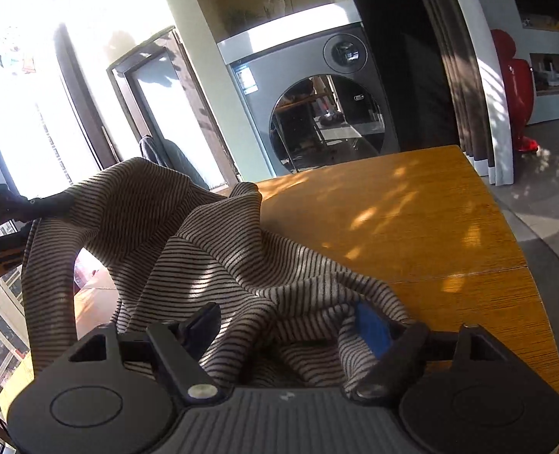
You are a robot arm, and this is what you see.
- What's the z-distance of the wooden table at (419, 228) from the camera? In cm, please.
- 23.2 cm.
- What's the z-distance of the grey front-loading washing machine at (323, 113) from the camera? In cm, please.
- 119.6 cm.
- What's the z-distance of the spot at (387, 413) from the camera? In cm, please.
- 4.8 cm.
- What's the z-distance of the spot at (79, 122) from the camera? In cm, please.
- 123.3 cm.
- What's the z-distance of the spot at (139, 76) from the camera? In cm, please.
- 122.6 cm.
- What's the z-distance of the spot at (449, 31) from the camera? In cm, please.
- 83.8 cm.
